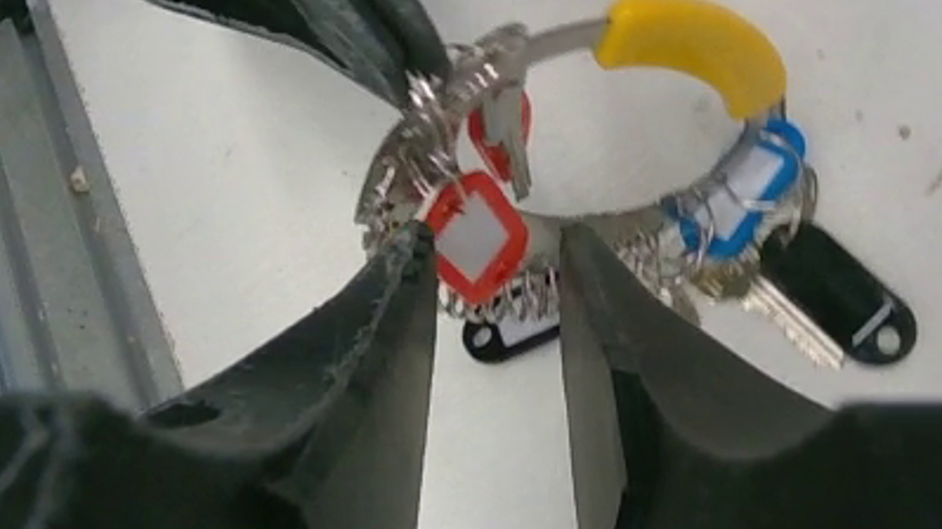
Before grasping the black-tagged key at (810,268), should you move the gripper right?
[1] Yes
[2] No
[1] Yes
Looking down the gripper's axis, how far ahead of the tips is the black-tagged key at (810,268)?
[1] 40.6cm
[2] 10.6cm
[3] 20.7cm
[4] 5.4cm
[4] 5.4cm
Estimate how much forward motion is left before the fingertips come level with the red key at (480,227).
1.4cm.
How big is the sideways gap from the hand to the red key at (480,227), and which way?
Left by 0.3cm.
